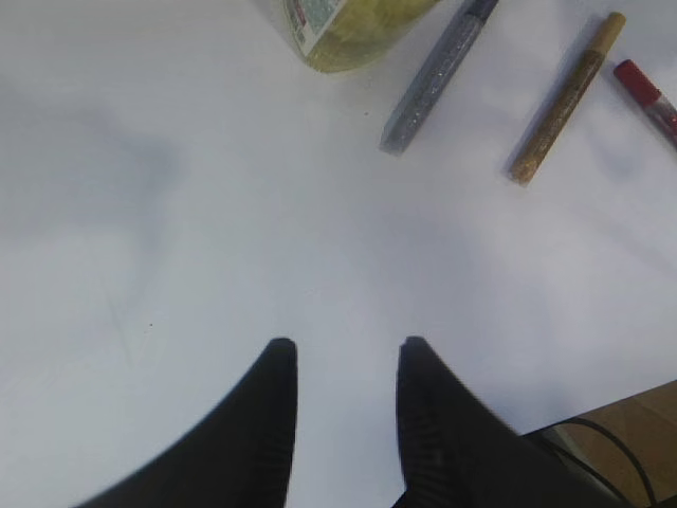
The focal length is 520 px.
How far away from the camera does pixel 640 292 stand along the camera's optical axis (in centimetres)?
37.0

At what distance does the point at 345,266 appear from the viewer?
0.316m

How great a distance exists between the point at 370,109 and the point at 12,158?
7.74 inches

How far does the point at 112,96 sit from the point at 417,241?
0.193 meters

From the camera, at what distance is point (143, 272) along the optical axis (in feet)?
0.946

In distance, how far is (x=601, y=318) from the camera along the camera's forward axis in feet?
1.192

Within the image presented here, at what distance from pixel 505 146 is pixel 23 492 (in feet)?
1.125

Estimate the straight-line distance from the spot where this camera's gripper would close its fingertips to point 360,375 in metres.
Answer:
0.209

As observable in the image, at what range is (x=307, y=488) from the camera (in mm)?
317

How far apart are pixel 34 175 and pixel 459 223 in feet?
0.803

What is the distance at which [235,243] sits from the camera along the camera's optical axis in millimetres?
300

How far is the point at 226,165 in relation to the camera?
297 millimetres

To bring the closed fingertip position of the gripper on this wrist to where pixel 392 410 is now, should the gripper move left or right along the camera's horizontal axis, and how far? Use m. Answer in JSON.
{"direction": "right", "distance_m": 0.031}

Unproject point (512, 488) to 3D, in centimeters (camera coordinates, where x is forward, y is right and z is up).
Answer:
(6.4, 2.1, -3.1)

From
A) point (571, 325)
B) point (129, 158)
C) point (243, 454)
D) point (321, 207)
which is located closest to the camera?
point (243, 454)

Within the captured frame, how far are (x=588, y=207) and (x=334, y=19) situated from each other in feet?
0.735

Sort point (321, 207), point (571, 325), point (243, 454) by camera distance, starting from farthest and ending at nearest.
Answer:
point (571, 325)
point (321, 207)
point (243, 454)

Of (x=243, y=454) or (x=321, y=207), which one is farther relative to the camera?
(x=321, y=207)

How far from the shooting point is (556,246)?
352 mm

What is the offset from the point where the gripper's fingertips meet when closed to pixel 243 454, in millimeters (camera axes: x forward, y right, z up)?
(-47, -16, 1)

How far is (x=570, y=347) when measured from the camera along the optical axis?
35.8 centimetres

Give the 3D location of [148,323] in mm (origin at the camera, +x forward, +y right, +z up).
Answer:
(290, -106, -48)

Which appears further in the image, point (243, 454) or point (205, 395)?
point (205, 395)

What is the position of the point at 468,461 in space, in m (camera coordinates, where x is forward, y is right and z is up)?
(0.071, 0.017, -0.031)

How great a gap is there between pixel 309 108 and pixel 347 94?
2.5 centimetres

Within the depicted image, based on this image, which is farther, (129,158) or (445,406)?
(129,158)

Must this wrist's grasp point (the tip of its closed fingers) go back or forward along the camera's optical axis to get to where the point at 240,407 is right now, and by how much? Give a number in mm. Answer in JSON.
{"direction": "back", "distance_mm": 34}
